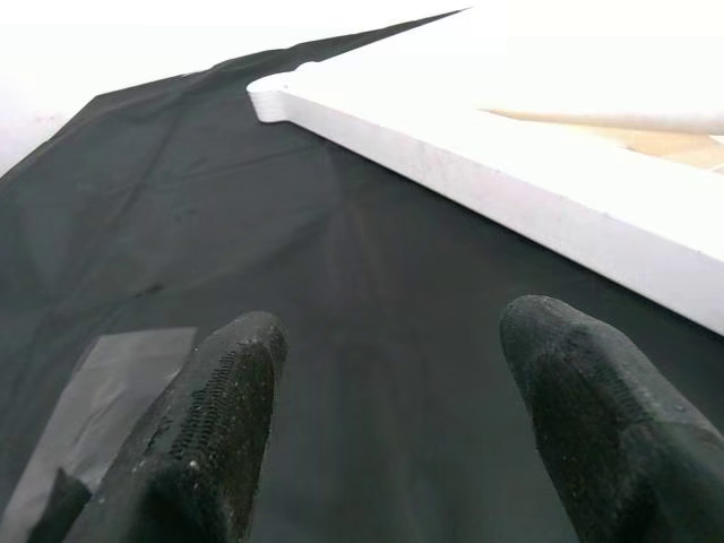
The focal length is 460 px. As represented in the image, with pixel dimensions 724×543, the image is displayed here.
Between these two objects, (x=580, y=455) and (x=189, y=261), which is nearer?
(x=580, y=455)

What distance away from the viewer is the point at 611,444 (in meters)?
0.063

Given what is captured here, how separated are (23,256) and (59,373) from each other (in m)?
0.139

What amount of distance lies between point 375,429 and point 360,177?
0.209 meters

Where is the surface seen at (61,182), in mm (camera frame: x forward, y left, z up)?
(426, 281, 82)

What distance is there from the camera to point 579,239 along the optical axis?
0.214 meters

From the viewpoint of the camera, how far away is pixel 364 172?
348mm

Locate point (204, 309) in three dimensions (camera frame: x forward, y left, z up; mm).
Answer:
(259, 90, -22)

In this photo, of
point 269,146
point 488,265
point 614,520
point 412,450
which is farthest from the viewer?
point 269,146

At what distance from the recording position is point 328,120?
38.0cm

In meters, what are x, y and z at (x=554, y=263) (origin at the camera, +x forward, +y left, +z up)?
(0.234, -0.096, 0.004)

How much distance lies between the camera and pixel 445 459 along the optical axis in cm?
16.4

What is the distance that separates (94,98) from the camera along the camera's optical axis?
647mm

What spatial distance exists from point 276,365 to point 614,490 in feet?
0.206

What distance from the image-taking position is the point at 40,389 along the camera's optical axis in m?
0.231

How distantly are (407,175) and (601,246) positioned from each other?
14.2 cm

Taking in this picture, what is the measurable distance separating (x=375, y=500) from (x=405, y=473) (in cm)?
1.4

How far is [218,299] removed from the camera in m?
0.264

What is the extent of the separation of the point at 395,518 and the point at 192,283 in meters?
0.187

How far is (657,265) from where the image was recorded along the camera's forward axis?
186mm

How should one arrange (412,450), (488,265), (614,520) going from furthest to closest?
(488,265) > (412,450) > (614,520)

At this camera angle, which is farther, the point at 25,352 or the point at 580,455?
the point at 25,352

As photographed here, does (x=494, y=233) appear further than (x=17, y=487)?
Yes
